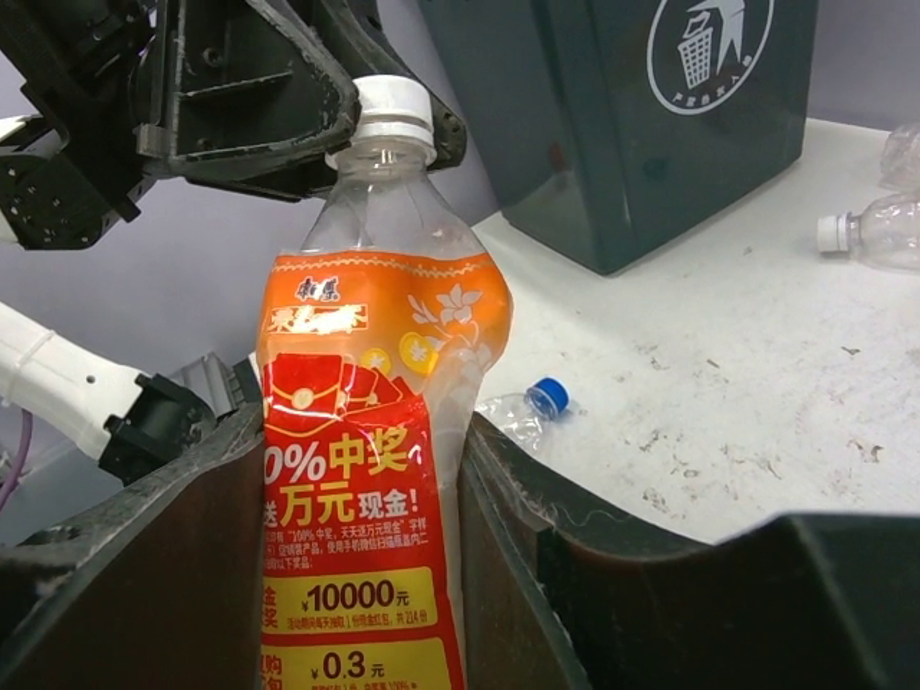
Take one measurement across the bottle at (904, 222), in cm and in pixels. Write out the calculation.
Actual size ≈ 6.2 cm
Edges: (898, 194), (915, 270)
Apparent size = √((915 - 898)² + (270 - 194)²) = 78 px
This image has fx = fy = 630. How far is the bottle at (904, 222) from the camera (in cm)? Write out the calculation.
Depth = focal length · actual size / apparent size = 630 · 6.2 / 78 = 50.1 cm
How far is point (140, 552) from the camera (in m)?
0.065
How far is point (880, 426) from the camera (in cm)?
40.6
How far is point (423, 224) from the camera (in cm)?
15.1
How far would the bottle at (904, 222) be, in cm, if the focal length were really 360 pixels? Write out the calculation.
Depth = focal length · actual size / apparent size = 360 · 6.2 / 78 = 28.6 cm
